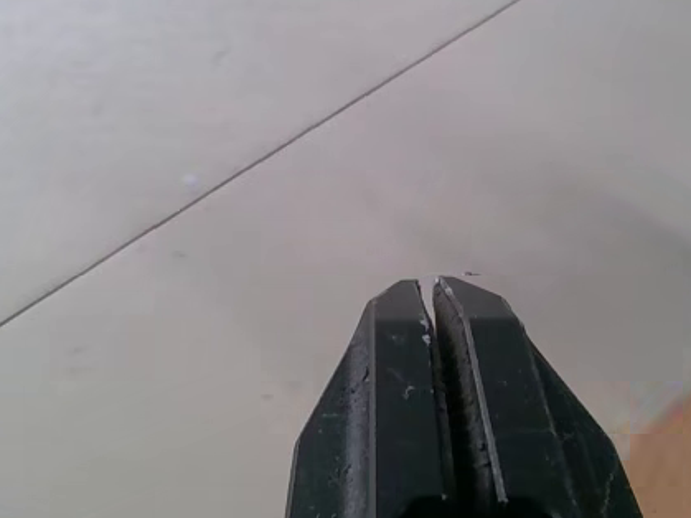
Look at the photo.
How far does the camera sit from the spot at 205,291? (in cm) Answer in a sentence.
The depth of the spot at 205,291 is 23 centimeters.

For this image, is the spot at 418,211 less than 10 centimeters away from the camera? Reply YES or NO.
NO

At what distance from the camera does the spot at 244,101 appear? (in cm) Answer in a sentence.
The spot at 244,101 appears at a camera distance of 28 centimeters.

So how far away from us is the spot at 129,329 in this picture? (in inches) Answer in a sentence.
Seen from the camera, the spot at 129,329 lies at a depth of 9 inches.

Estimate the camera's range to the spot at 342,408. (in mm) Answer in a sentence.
The spot at 342,408 lies at roughly 70 millimeters from the camera.

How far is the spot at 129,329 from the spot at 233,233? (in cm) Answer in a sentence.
The spot at 129,329 and the spot at 233,233 are 5 centimeters apart.

